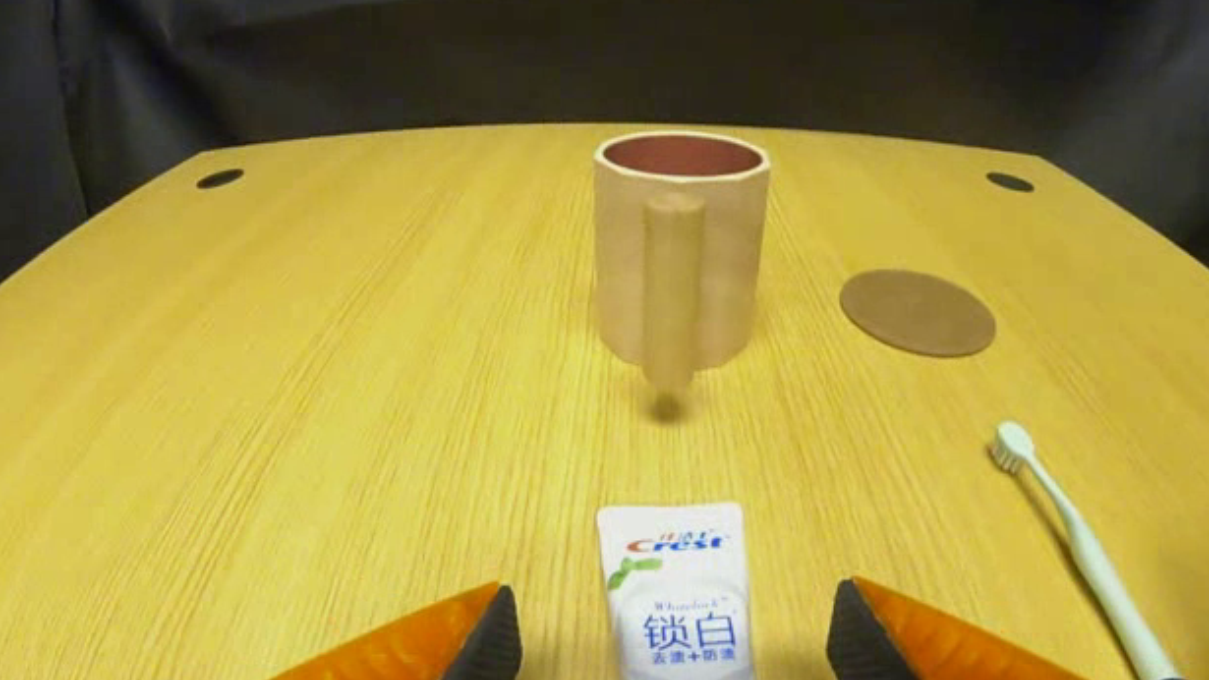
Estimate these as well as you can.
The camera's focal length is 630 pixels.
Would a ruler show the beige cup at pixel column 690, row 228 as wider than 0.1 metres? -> no
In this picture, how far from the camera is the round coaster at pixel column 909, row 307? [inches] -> Somewhere near 12.6 inches.
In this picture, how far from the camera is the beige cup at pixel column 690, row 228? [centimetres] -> Maybe 20.3 centimetres.
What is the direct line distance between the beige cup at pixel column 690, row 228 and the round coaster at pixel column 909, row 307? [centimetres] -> The distance is about 16.8 centimetres.
